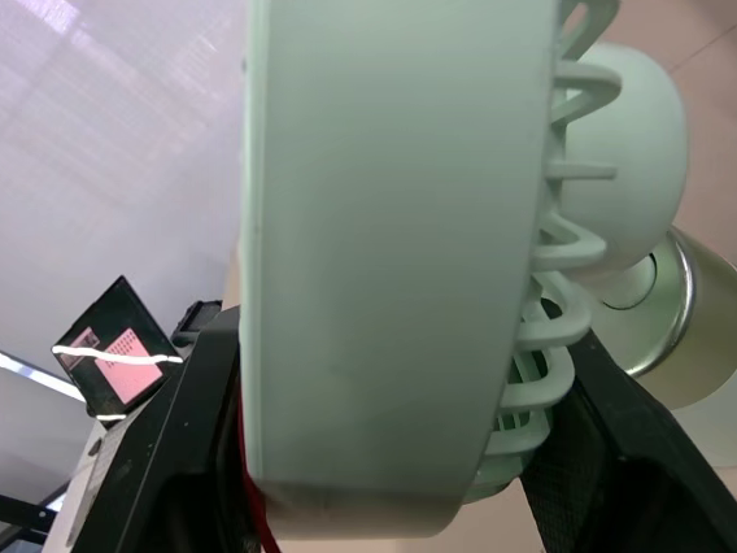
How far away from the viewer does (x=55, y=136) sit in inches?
32.45

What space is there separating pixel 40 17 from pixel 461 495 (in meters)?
0.904

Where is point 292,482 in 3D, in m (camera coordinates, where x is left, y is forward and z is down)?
(0.009, 0.061, 0.025)

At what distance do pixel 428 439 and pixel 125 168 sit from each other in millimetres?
941

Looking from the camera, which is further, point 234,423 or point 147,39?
point 147,39

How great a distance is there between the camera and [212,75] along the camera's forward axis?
0.780 metres

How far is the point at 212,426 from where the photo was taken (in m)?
0.060

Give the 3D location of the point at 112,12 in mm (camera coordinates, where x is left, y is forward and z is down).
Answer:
(370, 711, -381)

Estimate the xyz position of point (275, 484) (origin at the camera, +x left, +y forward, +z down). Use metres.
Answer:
(0.011, 0.061, 0.025)

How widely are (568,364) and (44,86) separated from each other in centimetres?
93.4

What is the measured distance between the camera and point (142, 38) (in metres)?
0.735

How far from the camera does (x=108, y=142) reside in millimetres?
835

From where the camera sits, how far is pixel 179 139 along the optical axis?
0.841 meters

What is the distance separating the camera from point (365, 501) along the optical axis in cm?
6.3

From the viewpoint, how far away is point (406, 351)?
57 millimetres

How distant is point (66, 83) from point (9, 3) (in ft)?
0.397

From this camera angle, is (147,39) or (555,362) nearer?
(555,362)

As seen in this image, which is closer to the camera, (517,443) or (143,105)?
(517,443)

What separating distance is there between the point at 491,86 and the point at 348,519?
5.6 cm

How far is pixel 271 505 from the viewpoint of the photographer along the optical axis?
0.063 meters

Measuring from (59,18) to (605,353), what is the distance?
0.891 m
